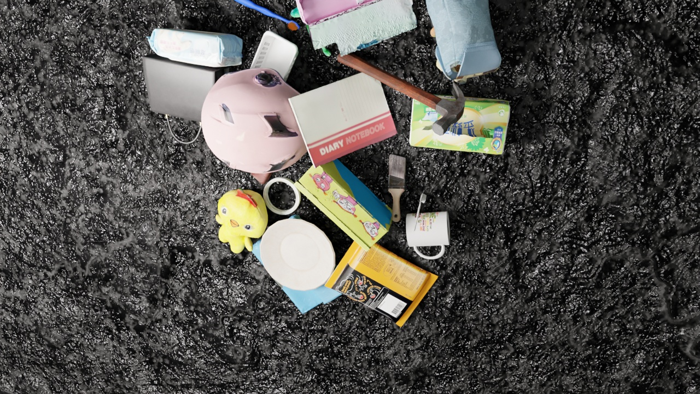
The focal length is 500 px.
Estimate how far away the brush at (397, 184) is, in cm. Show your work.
Edges: (397, 155), (396, 222)
Actual span across the view ~ 15.0 cm
Span in pixels = sqrt((397 - 396)**2 + (222 - 155)**2) = 67 px
Depth = focal length * actual span / span in pixels = 500 * 15.0 / 67 = 111.9 cm
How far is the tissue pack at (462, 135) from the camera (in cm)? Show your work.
Edges: (410, 119), (507, 127)
Actual span across the view ~ 19.5 cm
Span in pixels = sqrt((507 - 410)**2 + (127 - 119)**2) = 97 px
Depth = focal length * actual span / span in pixels = 500 * 19.5 / 97 = 100.5 cm
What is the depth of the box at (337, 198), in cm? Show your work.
Edges: (310, 166), (384, 235)
Actual span across the view ~ 22.6 cm
Span in pixels = sqrt((384 - 310)**2 + (235 - 166)**2) = 101 px
Depth = focal length * actual span / span in pixels = 500 * 22.6 / 101 = 111.9 cm
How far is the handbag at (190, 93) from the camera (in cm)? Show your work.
Edges: (184, 63), (184, 143)
Actual span across the view ~ 18.8 cm
Span in pixels = 143 - 63 = 80 px
Depth = focal length * actual span / span in pixels = 500 * 18.8 / 80 = 117.5 cm
